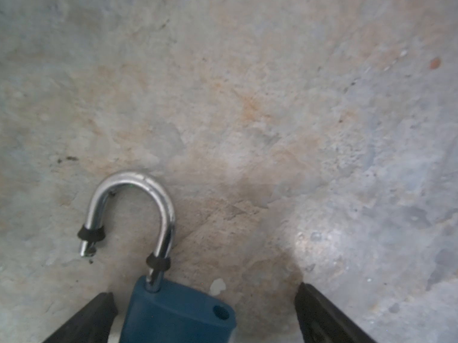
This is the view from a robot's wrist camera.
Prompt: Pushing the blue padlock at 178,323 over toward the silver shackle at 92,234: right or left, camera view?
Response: Left.

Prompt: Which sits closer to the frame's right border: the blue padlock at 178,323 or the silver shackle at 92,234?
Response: The blue padlock.

